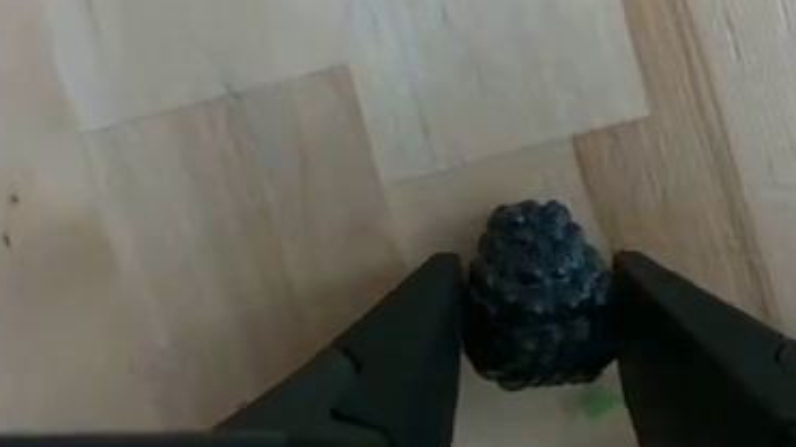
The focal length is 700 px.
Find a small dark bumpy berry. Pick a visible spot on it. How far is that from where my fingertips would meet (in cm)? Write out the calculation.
Where the fingertips would meet: pixel (550, 293), depth ≈ 10.9 cm
Small dark bumpy berry: pixel (537, 323), depth ≈ 9.6 cm
Ahead = object depth - fingertip depth = 9.6 - 10.9 = -1.3 cm
Right of the fingertips ≈ -0.3 cm
Down from the fingertips ≈ 0.2 cm
Straight-line distance = sqrt(ahead^2 + right^2 + down^2) = sqrt((-1.3)^2 + (-0.3)^2 + 0.2^2) = 1.3 cm
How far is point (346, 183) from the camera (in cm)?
10.7
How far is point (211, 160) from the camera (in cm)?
10.6
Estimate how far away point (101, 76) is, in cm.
10.5
